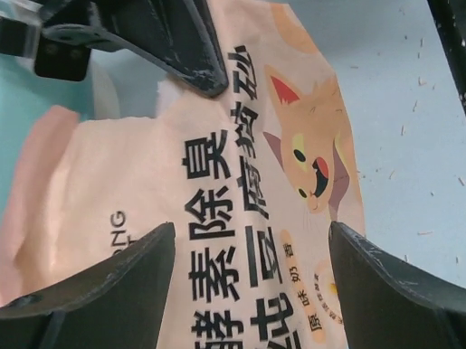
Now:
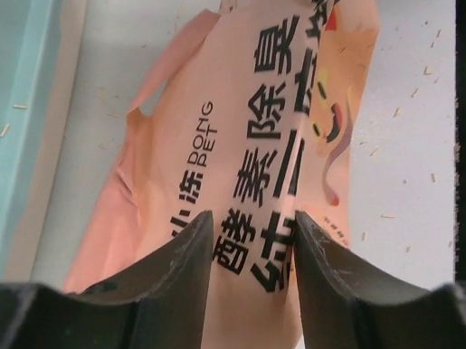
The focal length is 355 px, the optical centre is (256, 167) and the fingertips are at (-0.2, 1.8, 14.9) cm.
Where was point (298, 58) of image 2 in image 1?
[234, 164]
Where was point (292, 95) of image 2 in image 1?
[238, 196]
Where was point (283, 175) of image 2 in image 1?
[254, 266]
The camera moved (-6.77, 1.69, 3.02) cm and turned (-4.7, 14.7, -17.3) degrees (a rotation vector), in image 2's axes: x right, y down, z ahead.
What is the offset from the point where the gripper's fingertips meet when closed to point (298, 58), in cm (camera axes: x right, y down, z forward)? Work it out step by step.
Match in image 1: (234, 164)
Lens distortion: small
Corrected for the turn = (234, 164) rotated by (4.7, -14.7, 17.3) degrees = (147, 113)
Shift in x = 147 − 298 = -151 px
Pixels from centre = 147 − 256 = -109 px
Depth = (focal length × move right − pixels from centre × move ahead) ÷ shift = (355 × (-6.77) − (-109) × 3.02) ÷ (-151) = (-2403.35 − (-329.18)) ÷ (-151) = -2074.17 ÷ (-151) = 13.7 cm
Right of the camera = (x − centre x) × depth ÷ focal length = (298 − 256) × 13.7 ÷ 355 = 1.6 cm
Down from the camera = (y − centre y) × depth ÷ focal length = (58 − 167) × 13.7 ÷ 355 = -4.2 cm
Offset = (right, down, depth) − fingertips = (1.6, -4.2, 13.7) − (-0.2, 1.8, 14.9) = (1.8, -6.0, -1.2) cm
Would the fingertips close on that exact spot? no
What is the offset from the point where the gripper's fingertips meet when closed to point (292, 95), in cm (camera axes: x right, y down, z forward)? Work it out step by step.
Match in image 1: (238, 196)
Lens distortion: small
Corrected for the turn = (238, 196) rotated by (4.7, -14.7, 17.3) degrees = (141, 147)
Shift in x = 141 − 292 = -151 px
Pixels from centre = 141 − 256 = -115 px
Depth = (focal length × move right − pixels from centre × move ahead) ÷ shift = (355 × (-6.77) − (-115) × 3.02) ÷ (-151) = (-2403.35 − (-347.3)) ÷ (-151) = -2056.05 ÷ (-151) = 13.6 cm
Right of the camera = (x − centre x) × depth ÷ focal length = (292 − 256) × 13.6 ÷ 355 = 1.4 cm
Down from the camera = (y − centre y) × depth ÷ focal length = (95 − 167) × 13.6 ÷ 355 = -2.8 cm
Offset = (right, down, depth) − fingertips = (1.4, -2.8, 13.6) − (-0.2, 1.8, 14.9) = (1.6, -4.6, -1.3) cm
Would the fingertips close on that exact spot? no
